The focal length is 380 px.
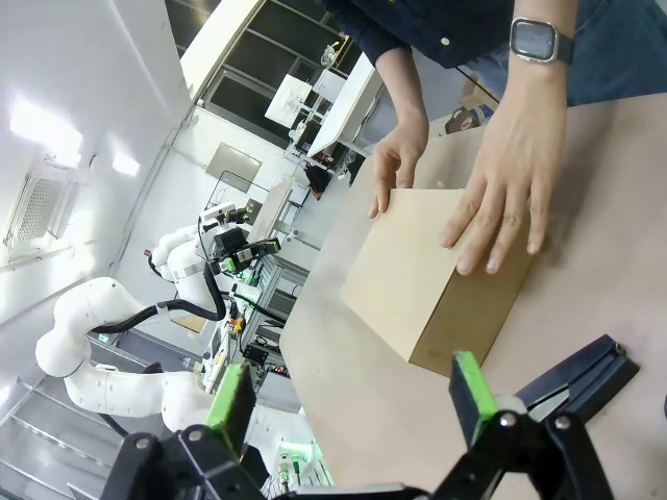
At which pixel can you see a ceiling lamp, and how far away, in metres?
(42, 127), 1.881 metres

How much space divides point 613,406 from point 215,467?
28.0cm

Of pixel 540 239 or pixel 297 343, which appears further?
pixel 297 343

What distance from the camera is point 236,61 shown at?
5.539m

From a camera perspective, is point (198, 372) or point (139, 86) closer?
point (198, 372)

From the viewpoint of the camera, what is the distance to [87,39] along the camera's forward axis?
1.834m

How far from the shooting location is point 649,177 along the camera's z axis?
24.7cm

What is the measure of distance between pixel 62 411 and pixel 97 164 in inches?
100.26

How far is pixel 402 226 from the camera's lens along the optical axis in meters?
0.480

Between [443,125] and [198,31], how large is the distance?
4659mm

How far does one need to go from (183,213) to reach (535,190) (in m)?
5.915

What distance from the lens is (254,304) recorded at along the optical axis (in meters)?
2.157

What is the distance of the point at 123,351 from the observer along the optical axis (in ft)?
15.269

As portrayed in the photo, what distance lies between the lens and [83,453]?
260.6 cm

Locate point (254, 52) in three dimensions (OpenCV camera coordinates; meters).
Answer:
(-1.320, -3.443, 5.573)

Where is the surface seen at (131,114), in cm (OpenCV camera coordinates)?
(-210.4, -150.0, 333.5)

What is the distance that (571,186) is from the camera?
0.339 meters

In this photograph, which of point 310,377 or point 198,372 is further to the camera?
point 198,372
